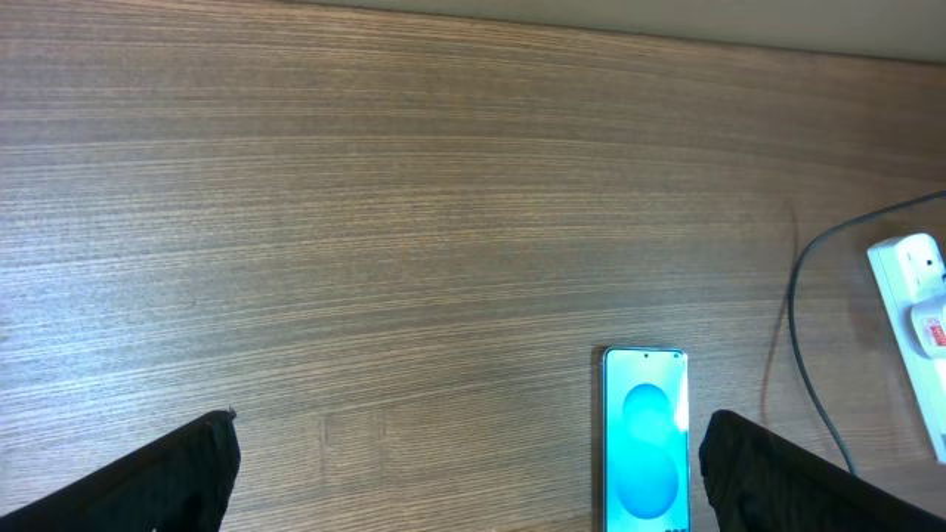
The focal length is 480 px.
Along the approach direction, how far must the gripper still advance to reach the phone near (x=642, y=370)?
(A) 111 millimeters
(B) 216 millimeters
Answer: B
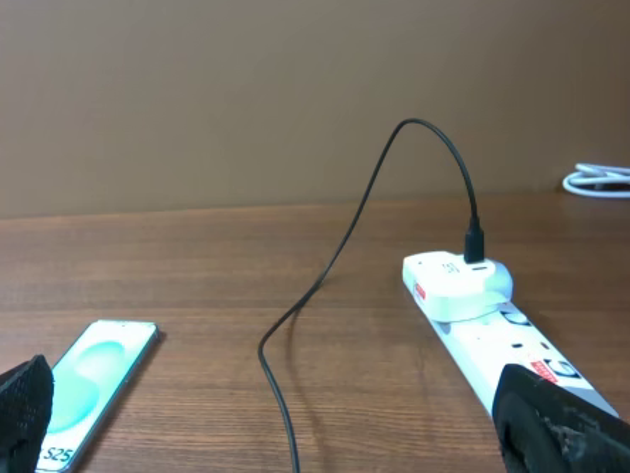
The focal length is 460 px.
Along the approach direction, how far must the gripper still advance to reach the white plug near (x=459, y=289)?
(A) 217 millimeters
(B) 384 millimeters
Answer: A
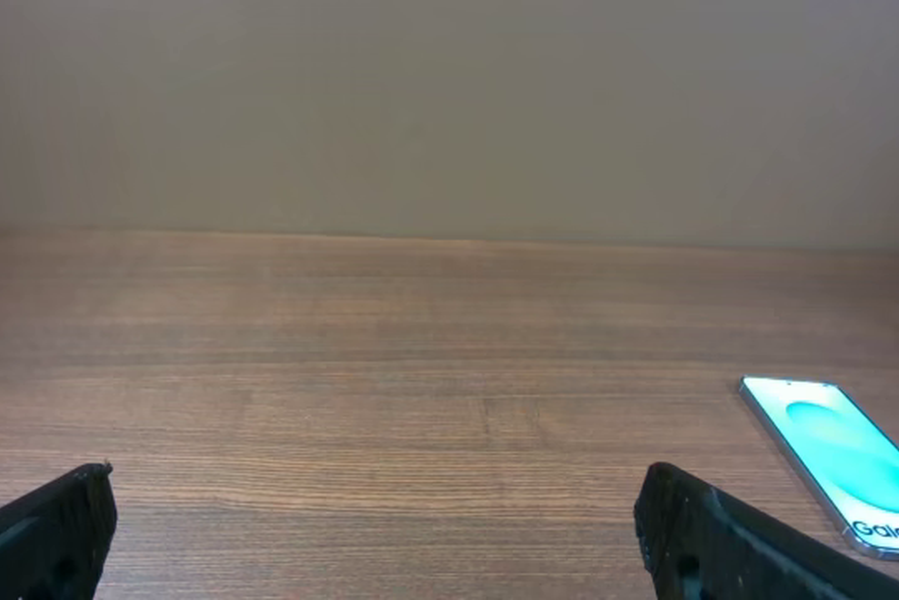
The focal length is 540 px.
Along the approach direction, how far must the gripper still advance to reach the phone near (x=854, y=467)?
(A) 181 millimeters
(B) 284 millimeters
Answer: A
